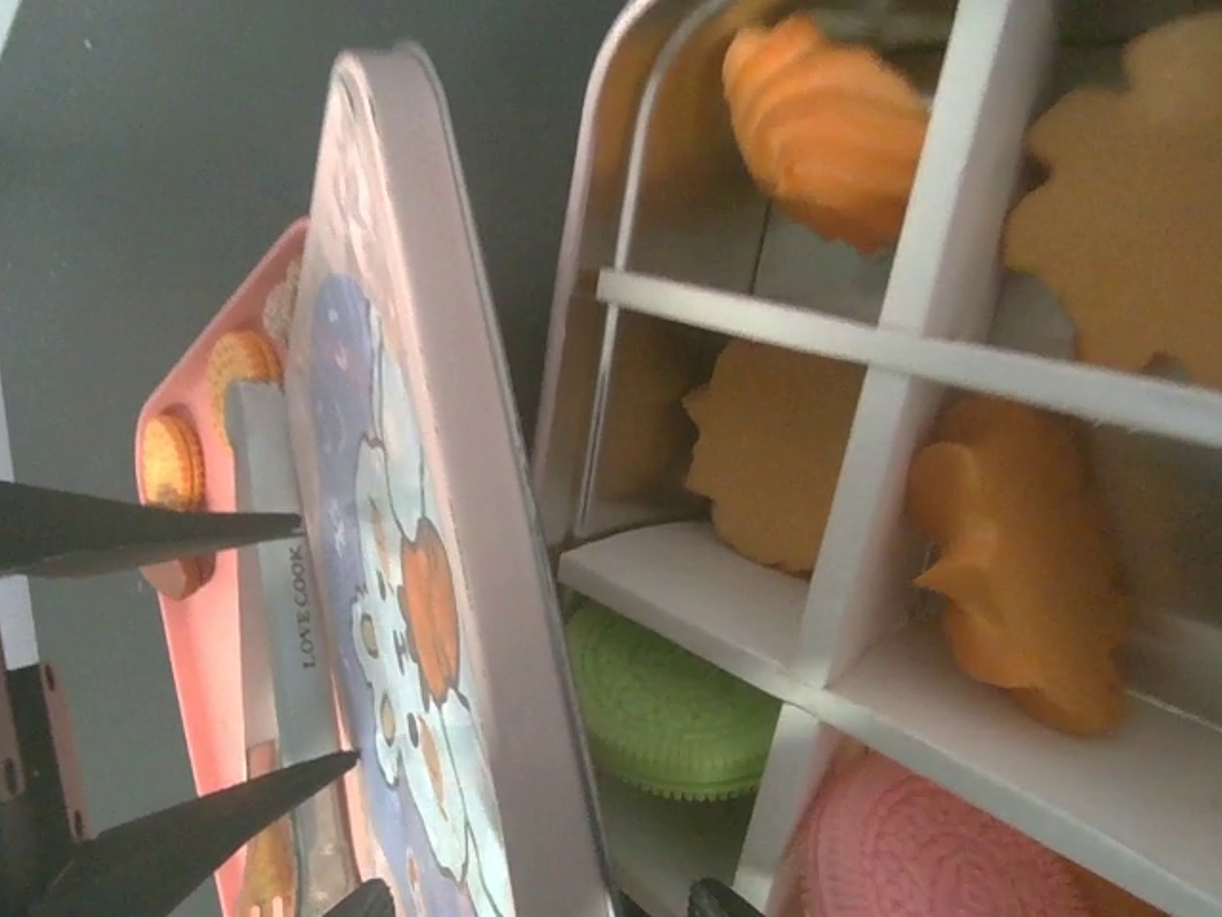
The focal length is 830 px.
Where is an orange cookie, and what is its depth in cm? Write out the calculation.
Position in the image: (999, 491)
Opposite edges: (960, 401), (1071, 733)
Size in the image = √((1071 - 960)² + (733 - 401)²) = 350 px
True size ≈ 4.3 cm
Depth = focal length × true size / size in the image = 830 × 4.3 / 350 = 10.2 cm
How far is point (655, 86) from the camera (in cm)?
12.2
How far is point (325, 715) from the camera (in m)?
0.25
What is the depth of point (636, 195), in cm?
12.8
